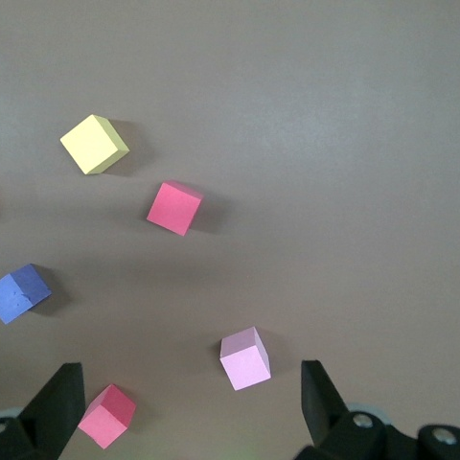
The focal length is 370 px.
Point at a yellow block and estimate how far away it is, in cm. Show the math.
Location: (93, 143)
Opposite edges: (75, 159), (114, 129)
Apparent size = sqrt((114 - 75)**2 + (159 - 129)**2) = 49 px
Real size ~ 7.3 cm
Depth = focal length * real size / apparent size = 370 * 7.3 / 49 = 55.1 cm
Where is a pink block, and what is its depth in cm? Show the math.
Location: (175, 203)
Opposite edges: (155, 198), (194, 215)
Apparent size = sqrt((194 - 155)**2 + (215 - 198)**2) = 43 px
Real size ~ 5.9 cm
Depth = focal length * real size / apparent size = 370 * 5.9 / 43 = 50.8 cm
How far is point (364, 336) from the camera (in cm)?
60.3
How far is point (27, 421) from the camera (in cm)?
11.2
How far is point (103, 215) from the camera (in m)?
0.592
